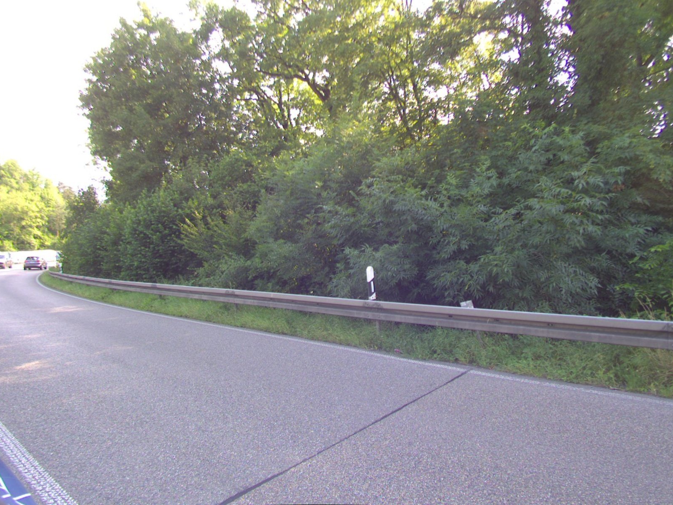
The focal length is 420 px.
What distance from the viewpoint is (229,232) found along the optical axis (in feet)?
49.0

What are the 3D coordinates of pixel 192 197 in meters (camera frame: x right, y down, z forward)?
(-6.48, -2.40, 18.58)

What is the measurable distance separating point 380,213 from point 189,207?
1058 cm

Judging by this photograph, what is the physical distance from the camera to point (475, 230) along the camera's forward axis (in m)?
7.45

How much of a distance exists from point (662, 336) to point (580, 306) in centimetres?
272

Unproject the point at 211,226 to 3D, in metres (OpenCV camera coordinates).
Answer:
(-4.87, -1.00, 16.14)

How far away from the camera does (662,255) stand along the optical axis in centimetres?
780

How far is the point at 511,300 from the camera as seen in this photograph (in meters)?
6.61

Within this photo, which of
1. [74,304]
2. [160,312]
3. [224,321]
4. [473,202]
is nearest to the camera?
[473,202]

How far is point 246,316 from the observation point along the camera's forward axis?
921cm

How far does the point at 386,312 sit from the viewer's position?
694 cm

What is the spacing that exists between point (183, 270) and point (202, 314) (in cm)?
829

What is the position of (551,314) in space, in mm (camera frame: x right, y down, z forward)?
(3080, 861, 6150)

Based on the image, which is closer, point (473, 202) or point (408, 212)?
point (408, 212)

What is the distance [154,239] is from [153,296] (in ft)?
14.0

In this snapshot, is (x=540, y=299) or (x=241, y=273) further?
(x=241, y=273)

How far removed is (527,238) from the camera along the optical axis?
6631mm

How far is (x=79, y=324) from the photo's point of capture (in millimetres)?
9337

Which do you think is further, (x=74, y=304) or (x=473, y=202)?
(x=74, y=304)

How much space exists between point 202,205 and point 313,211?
29.8ft

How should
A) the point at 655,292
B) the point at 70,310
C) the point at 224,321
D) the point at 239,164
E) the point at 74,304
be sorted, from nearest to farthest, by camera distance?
the point at 655,292 < the point at 224,321 < the point at 70,310 < the point at 74,304 < the point at 239,164

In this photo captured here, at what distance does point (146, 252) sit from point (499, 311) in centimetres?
1482

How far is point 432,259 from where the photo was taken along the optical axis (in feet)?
26.3
